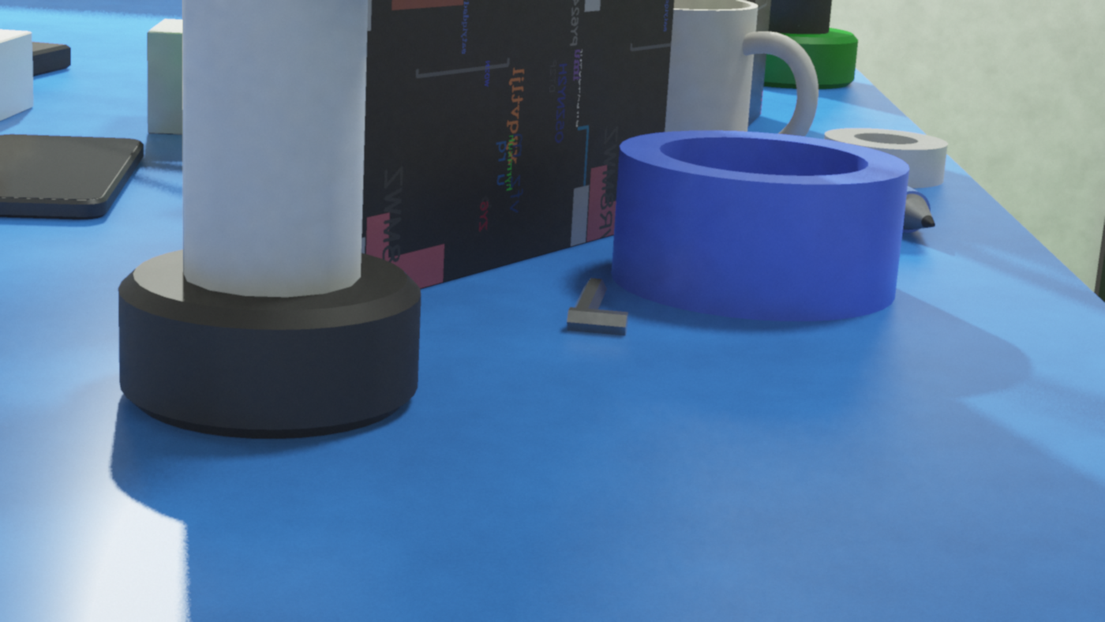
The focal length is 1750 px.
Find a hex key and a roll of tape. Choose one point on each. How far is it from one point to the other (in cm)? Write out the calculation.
Hex key: at (593, 316), depth ~ 57.0 cm
Roll of tape: at (758, 224), depth ~ 59.1 cm
Difference across the image ~ 6.5 cm
Depth difference = 59.1 - 57.0 = 2.1 cm
Distance = sqrt(difference across the image**2 + depth difference**2) = sqrt(6.5**2 + 2.1**2) = 6.8 cm
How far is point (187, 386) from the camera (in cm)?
45.3
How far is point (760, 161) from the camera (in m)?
0.68
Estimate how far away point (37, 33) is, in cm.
123.9
